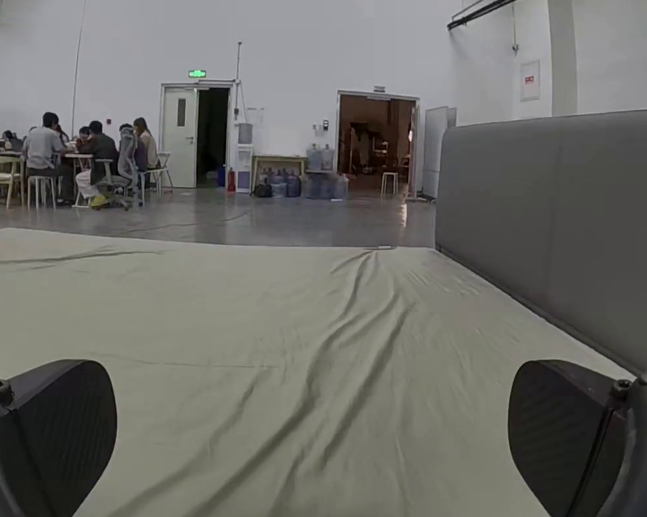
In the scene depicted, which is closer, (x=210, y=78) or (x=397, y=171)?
(x=210, y=78)

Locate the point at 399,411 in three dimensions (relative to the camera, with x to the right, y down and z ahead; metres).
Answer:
(0.117, 0.243, 0.557)

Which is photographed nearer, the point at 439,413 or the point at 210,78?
the point at 439,413

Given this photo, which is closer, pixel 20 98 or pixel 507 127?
pixel 507 127

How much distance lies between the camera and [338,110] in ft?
22.422

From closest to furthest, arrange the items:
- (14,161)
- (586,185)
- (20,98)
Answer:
(586,185)
(14,161)
(20,98)

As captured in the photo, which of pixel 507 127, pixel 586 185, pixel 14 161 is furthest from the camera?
pixel 14 161

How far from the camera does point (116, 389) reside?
0.537 metres

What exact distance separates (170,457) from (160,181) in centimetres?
682.5

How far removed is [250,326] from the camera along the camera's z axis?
0.814 m

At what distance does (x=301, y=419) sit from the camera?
53.0 cm

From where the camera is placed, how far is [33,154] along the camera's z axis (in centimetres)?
369.7

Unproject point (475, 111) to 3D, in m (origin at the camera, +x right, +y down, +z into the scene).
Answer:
(3.335, -3.054, 7.210)

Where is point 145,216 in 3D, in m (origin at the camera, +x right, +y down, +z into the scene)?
(-2.223, -0.457, 4.307)

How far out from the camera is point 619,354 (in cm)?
59.8

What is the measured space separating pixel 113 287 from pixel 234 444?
0.657 m

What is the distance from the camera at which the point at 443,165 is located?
1.403m

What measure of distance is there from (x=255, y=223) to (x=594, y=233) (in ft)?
13.464

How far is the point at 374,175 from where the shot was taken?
818.9 centimetres

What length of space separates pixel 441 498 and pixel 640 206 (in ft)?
1.998

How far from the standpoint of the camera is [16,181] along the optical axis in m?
4.046

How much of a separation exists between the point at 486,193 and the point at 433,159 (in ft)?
20.096

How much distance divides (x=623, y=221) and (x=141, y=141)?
558.8 cm
